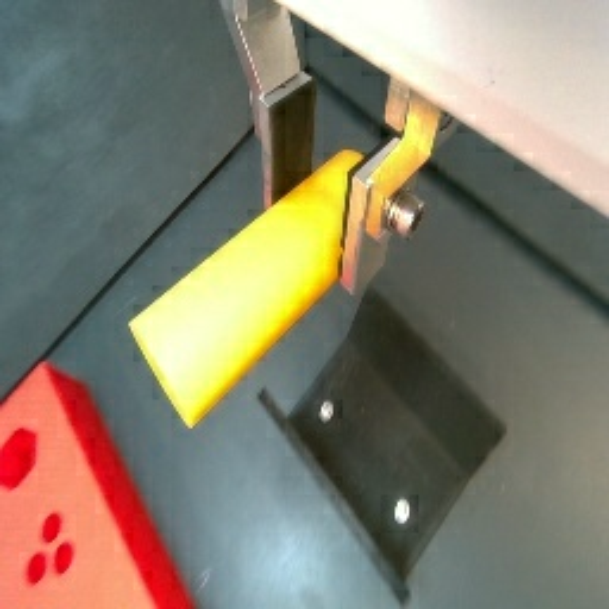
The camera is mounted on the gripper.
Range to the fixture near (381,429)? A rough figure will do.
Answer:
Roughly 11 in from the viewpoint.
Would pixel (393,167) be more than 3 in from the camera in this shot? Reply YES or NO.
Answer:
YES.
What's the camera's distance to pixel (400,545)? A rough figure will do.
Answer:
Pixel (400,545) sits about 10 in away.
What's the range from the camera to pixel (315,462)? A rough figure will do.
Answer:
I'd estimate 9 in.
How far does pixel (241,262) lie from the point of view of this shot? A rough figure will do.
Answer:
5 in or so.
